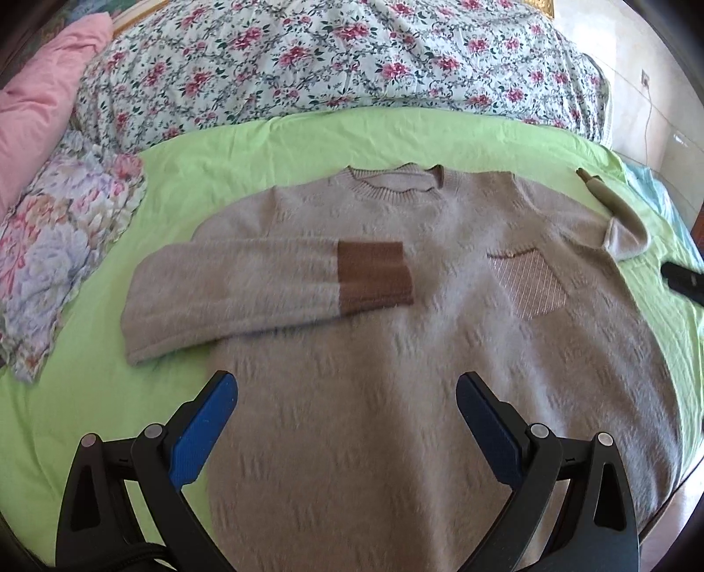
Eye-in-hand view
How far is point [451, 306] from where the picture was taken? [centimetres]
22.2

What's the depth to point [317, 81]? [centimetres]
34.7

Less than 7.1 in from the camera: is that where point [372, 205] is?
No

